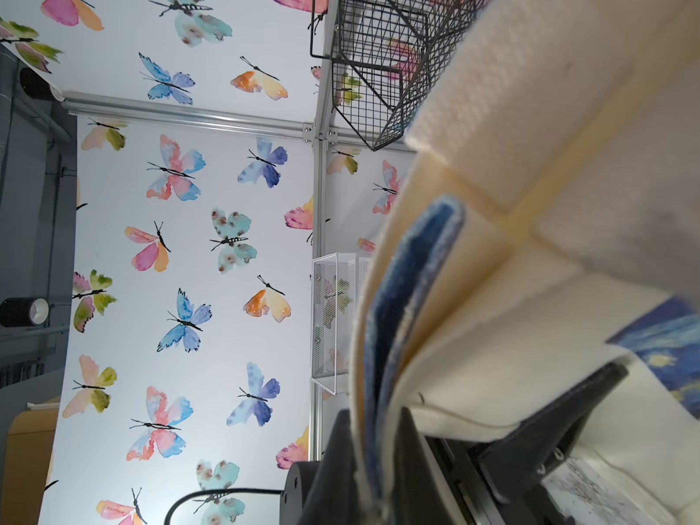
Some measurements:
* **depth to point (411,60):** 20.3 in
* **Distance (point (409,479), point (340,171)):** 30.3 in
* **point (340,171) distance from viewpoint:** 30.9 in
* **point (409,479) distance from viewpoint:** 2.5 in
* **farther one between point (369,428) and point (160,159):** point (160,159)
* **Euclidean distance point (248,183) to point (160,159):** 7.9 in
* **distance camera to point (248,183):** 29.5 in
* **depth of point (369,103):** 26.0 in
